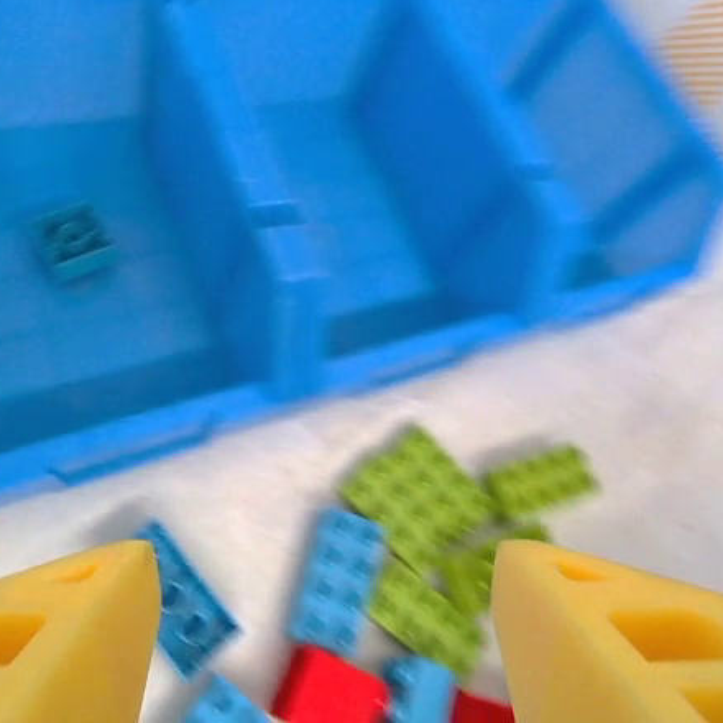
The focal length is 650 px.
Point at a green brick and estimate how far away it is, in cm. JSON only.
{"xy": [408, 488], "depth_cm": 35.1}
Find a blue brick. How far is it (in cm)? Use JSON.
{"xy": [327, 617], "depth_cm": 30.1}
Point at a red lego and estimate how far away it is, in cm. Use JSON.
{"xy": [324, 689], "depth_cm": 27.7}
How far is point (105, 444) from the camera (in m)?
0.27
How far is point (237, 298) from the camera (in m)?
0.32
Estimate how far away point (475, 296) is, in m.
0.39
